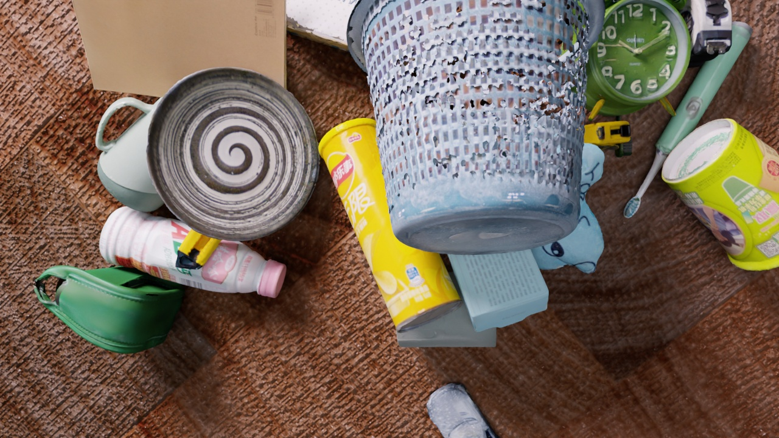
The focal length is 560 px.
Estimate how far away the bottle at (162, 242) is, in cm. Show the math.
Edges: (102, 229), (283, 283)
True size parallel to the image plane ≈ 21.2 cm
Size in the image = √((283 - 102)² + (283 - 229)²) = 189 px
Distance = focal length · true size / size in the image = 560 · 21.2 / 189 = 62.8 cm
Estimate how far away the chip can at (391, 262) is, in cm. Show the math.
Edges: (338, 124), (430, 321)
True size parallel to the image plane ≈ 21.9 cm
Size in the image = √((430 - 338)² + (321 - 124)²) = 217 px
Distance = focal length · true size / size in the image = 560 · 21.9 / 217 = 56.5 cm
